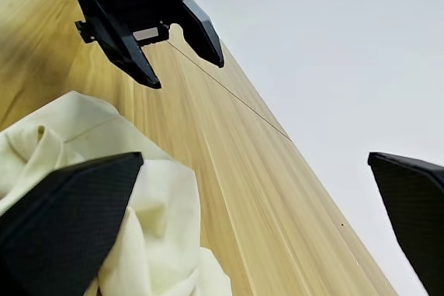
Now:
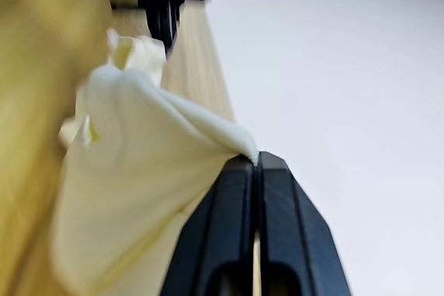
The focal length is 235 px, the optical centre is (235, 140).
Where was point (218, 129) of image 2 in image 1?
moved
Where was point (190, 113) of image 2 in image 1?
moved
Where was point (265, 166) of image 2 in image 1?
on the gripper
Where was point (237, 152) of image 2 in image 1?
on the gripper
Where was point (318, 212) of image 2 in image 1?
on the gripper
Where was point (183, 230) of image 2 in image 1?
on the gripper
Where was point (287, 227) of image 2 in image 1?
on the gripper
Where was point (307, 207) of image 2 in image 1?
on the gripper
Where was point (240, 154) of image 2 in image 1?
on the gripper
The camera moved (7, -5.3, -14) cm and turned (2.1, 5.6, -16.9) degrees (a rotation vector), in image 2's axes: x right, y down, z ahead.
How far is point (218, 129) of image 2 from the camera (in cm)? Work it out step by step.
Match in image 1: it moved, so can't triangulate
Depth ≈ 9.2 cm
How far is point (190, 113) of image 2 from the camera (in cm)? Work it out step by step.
Match in image 1: it moved, so can't triangulate
Depth ≈ 9.7 cm
